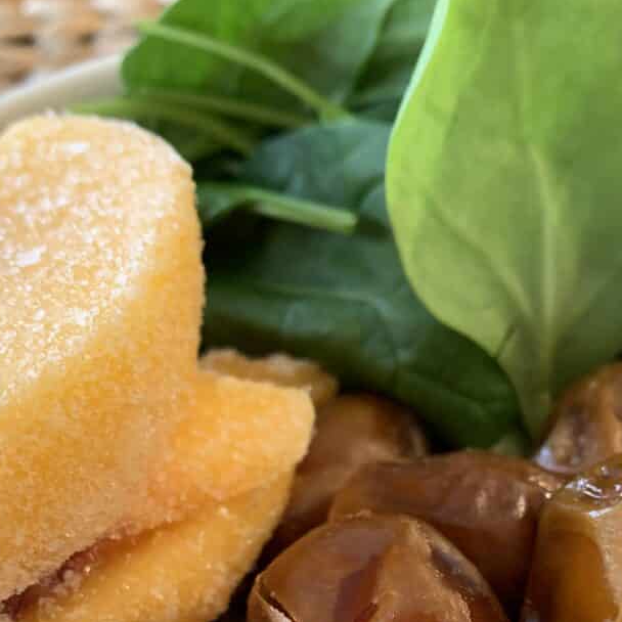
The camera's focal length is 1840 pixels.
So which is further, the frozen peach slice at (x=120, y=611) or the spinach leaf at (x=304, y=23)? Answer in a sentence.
The spinach leaf, it's more distant.
